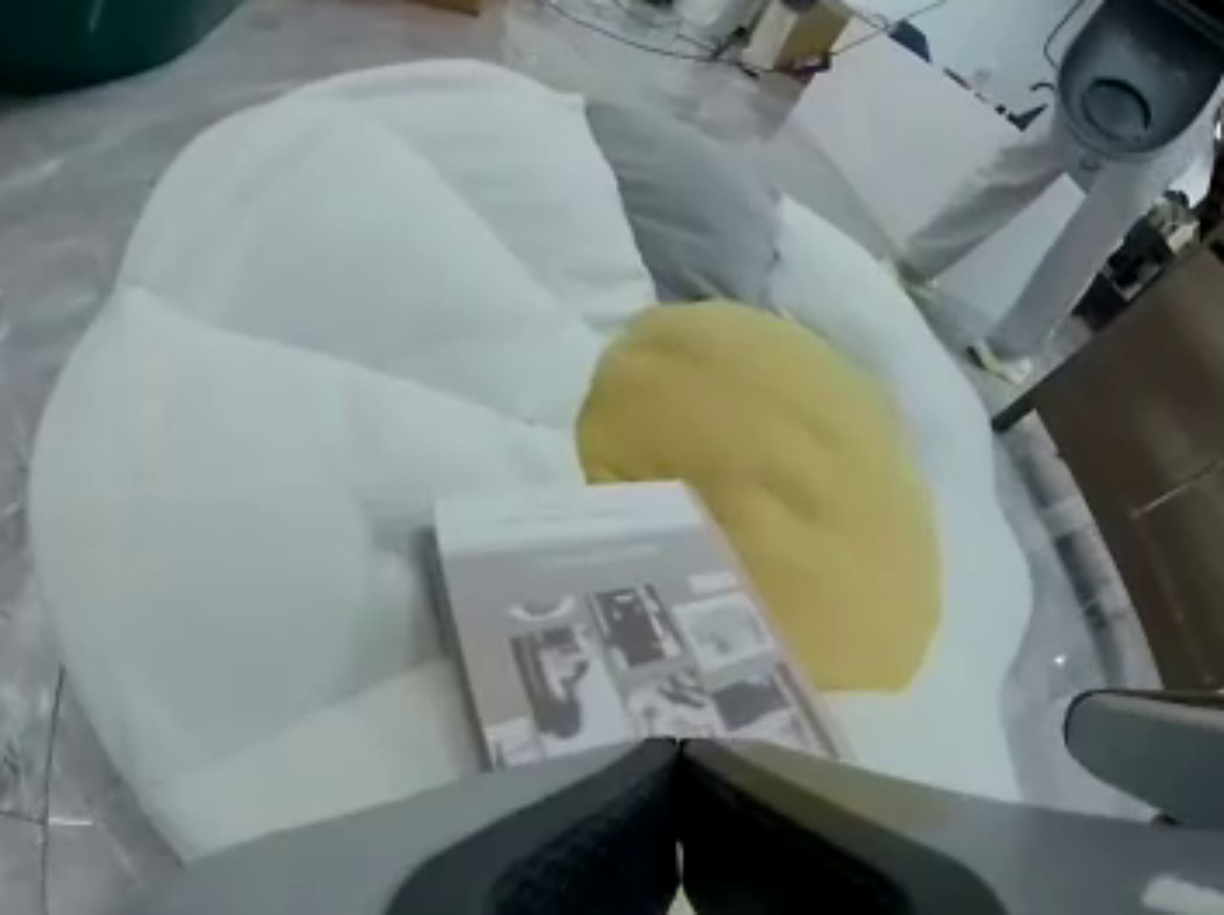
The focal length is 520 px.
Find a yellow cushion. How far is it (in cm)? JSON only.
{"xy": [726, 400], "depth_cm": 41.4}
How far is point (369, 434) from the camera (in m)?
0.282
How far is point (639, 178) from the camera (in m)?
0.510
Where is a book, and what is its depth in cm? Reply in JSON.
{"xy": [601, 608], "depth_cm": 25.2}
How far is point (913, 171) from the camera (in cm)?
155.9
